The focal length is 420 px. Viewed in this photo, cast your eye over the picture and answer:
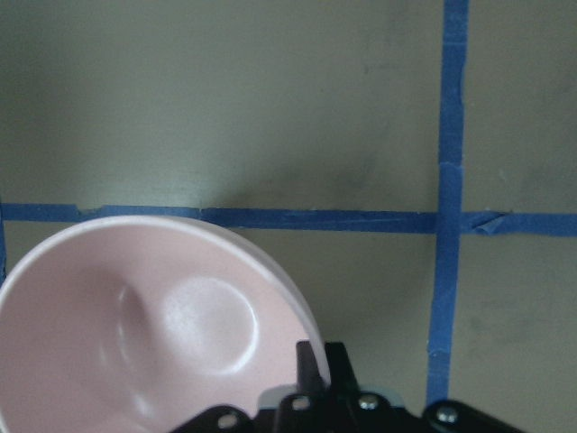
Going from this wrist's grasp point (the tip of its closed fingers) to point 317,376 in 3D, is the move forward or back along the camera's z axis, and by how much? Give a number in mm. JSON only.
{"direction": "back", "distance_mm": 29}

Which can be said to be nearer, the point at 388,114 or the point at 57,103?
the point at 388,114

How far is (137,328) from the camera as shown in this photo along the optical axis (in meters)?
0.20

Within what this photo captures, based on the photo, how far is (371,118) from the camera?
0.612ft

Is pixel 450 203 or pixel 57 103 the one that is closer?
pixel 450 203

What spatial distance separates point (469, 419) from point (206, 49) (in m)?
0.18

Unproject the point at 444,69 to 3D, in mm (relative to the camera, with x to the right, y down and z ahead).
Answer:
(66, -63, 177)

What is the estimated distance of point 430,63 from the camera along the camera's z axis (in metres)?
0.18

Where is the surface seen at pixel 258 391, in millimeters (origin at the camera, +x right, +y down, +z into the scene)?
(-15, 81, 195)

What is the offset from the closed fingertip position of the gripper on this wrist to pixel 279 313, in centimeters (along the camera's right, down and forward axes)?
(-1.7, -1.5, 2.8)

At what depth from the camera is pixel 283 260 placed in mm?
206

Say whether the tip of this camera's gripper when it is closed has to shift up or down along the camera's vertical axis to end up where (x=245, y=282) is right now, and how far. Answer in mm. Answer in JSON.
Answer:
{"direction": "up", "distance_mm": 27}

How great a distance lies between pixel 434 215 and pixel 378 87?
6.2 centimetres

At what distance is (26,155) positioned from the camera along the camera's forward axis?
225 mm

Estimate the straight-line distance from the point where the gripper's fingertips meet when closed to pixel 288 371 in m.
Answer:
0.03

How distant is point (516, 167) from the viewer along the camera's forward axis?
0.585 ft

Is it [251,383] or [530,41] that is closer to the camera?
[530,41]

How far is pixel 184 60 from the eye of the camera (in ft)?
0.65

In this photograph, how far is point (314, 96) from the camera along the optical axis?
0.623ft

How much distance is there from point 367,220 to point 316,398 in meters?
0.10

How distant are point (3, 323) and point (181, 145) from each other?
105 mm

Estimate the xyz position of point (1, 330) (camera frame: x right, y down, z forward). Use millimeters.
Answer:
(-105, 41, 152)

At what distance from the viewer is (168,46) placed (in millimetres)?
200

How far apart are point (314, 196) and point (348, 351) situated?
79 millimetres

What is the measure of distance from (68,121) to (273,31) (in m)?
0.12
